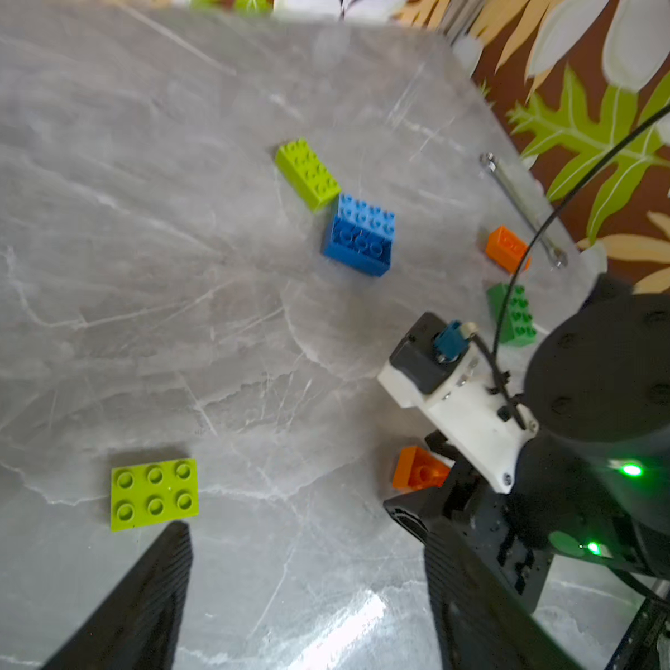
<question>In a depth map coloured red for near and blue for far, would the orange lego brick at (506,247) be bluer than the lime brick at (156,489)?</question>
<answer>yes</answer>
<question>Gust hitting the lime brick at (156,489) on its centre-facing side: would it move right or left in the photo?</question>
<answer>left</answer>
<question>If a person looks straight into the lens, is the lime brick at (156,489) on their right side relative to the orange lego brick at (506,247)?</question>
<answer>yes</answer>
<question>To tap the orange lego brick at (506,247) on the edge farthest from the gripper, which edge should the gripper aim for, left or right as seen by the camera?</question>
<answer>right</answer>
